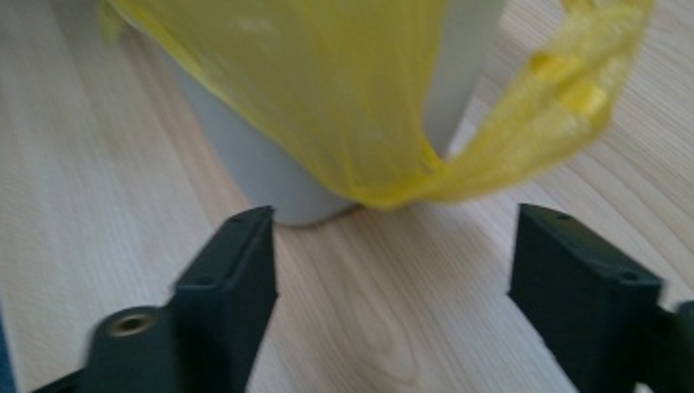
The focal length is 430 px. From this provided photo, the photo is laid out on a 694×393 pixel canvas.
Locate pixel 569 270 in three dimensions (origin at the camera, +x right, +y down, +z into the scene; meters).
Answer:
(0.041, 0.014, 0.076)

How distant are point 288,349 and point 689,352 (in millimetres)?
126

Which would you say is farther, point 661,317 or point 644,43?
point 644,43

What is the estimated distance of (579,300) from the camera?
73 millimetres

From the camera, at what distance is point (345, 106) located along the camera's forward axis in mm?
98

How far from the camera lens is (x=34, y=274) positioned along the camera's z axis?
0.172 m

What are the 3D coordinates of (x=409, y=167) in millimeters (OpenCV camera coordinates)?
(19, -9, 130)

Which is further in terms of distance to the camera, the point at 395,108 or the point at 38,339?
the point at 38,339

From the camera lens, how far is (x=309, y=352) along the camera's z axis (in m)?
0.155

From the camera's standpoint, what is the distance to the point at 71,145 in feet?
0.674

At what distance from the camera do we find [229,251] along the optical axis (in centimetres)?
7.8

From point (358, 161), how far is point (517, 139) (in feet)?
0.150

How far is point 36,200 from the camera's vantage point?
19.0 cm

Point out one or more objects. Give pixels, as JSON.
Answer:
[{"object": "bag", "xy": [307, 63]}]

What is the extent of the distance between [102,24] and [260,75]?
0.213 m

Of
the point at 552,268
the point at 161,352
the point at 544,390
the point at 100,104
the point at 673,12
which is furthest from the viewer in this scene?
the point at 673,12

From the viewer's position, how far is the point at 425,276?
170 millimetres

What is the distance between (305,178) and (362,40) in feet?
0.224
